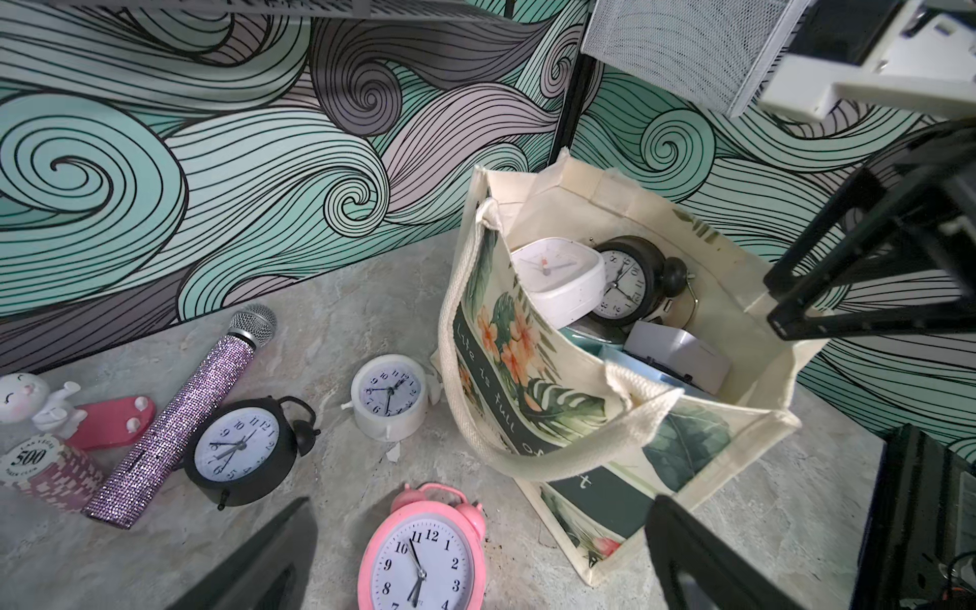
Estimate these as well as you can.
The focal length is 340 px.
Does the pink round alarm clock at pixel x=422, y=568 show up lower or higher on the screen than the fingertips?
lower

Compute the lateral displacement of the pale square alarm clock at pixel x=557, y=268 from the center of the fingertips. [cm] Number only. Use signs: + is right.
+7.2

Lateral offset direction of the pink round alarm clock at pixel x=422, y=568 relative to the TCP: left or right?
left

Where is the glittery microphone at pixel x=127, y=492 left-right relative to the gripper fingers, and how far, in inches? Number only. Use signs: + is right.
-12.4

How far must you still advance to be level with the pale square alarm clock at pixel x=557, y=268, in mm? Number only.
246

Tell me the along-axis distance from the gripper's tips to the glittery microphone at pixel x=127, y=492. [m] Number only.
0.140

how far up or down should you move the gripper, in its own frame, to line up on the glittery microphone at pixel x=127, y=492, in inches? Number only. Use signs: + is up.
-7.2

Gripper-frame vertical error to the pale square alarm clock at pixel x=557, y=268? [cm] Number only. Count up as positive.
-2.5

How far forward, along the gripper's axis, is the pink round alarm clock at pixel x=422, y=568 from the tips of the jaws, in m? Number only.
0.109

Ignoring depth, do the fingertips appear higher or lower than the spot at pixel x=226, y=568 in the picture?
higher

